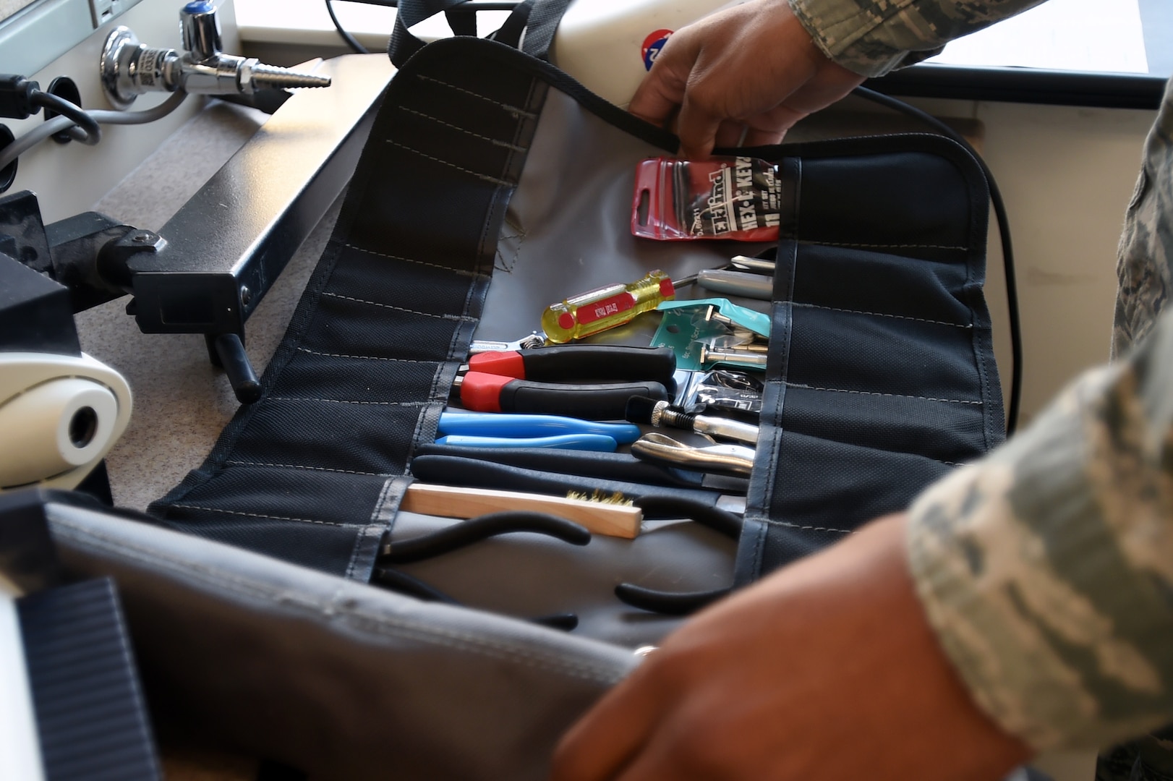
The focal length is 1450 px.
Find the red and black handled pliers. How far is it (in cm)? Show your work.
Position in the image: (565, 380)
Edges: (455, 385), (673, 371)
Apparent size = √((673 − 455)² + (385 − 371)²) = 218 px
Real size ≈ 10.8 cm
Depth = focal length × real size / apparent size = 1450 × 10.8 / 218 = 71.8 cm
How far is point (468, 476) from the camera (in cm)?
65.5
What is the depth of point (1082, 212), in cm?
100.1
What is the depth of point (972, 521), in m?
0.436
